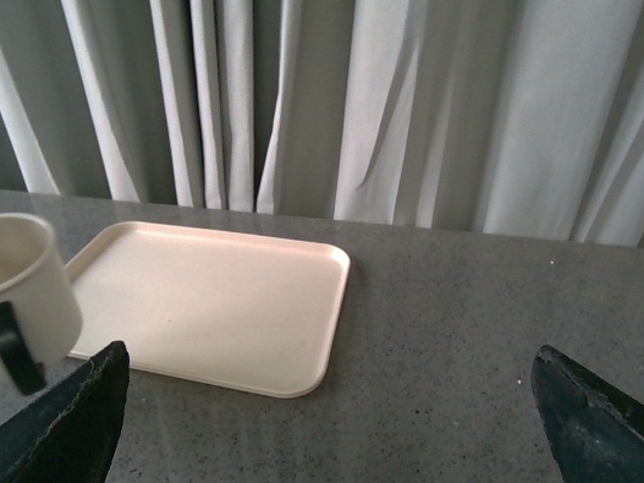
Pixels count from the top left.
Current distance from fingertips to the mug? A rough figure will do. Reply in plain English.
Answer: Distance is 252 mm.
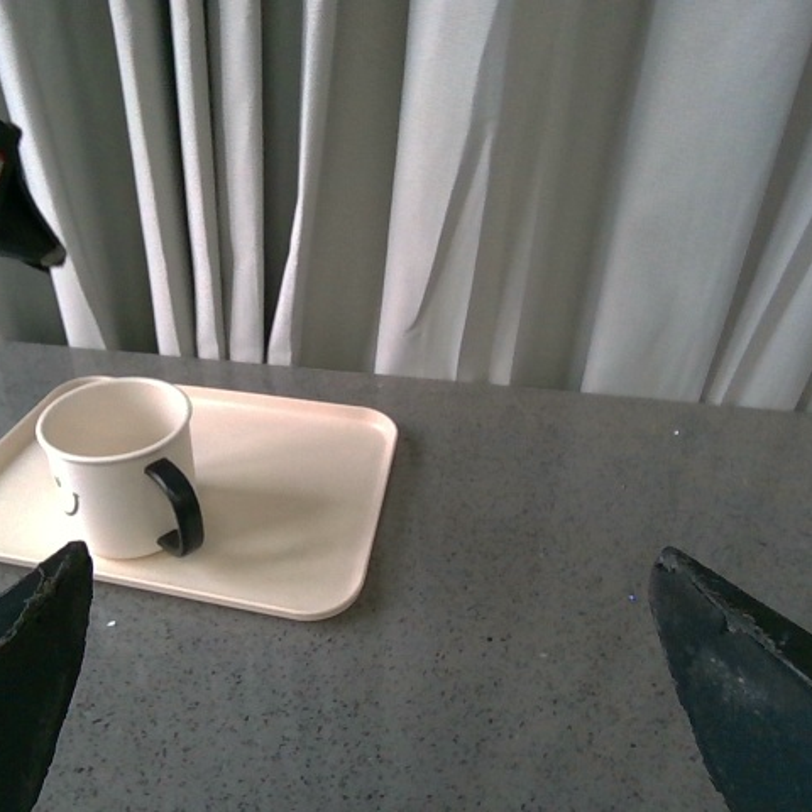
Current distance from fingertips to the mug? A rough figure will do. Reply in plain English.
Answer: Distance is 386 mm.
